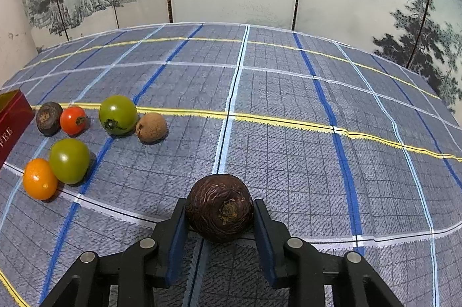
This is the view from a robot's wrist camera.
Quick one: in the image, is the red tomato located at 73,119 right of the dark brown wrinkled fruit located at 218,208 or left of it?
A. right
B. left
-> B
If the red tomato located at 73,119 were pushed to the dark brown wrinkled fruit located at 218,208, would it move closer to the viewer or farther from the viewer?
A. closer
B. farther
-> A
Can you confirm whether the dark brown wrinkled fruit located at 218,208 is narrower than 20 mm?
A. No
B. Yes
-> A
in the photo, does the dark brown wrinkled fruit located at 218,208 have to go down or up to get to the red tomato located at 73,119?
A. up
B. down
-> A
